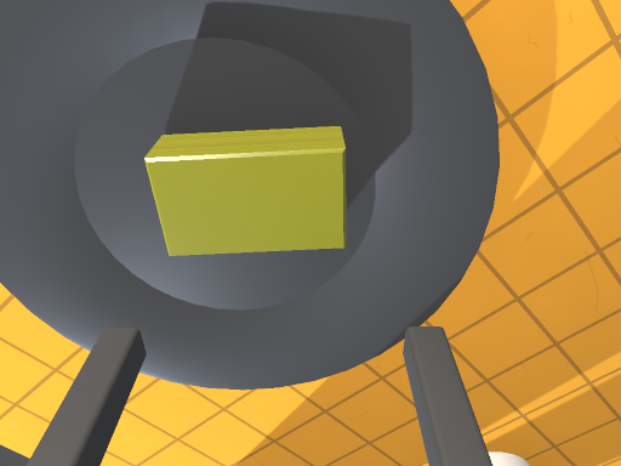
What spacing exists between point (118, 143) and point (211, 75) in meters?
0.047

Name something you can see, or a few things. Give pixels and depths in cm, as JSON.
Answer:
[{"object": "block", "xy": [250, 189], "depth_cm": 16.0}, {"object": "plate", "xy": [240, 78], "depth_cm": 16.5}]

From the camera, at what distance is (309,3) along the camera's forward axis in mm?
146

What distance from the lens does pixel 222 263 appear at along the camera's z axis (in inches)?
8.18

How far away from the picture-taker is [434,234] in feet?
0.630

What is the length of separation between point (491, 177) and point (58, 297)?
0.195 m

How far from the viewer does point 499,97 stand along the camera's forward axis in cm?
17.4

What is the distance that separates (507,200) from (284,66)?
0.112m

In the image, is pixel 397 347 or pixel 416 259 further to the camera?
pixel 397 347

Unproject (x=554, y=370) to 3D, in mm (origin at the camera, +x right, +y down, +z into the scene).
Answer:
(138, 78, 254)

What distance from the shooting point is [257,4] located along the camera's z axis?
148mm

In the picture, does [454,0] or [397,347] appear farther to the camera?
[397,347]

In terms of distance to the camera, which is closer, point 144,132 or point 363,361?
point 144,132

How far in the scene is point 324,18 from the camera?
149 millimetres

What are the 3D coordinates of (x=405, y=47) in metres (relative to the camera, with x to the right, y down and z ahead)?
(0.032, -0.063, 0.153)

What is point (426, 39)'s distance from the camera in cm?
15.0

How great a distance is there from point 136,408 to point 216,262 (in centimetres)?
12.3

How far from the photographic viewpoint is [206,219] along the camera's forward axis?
0.544 feet
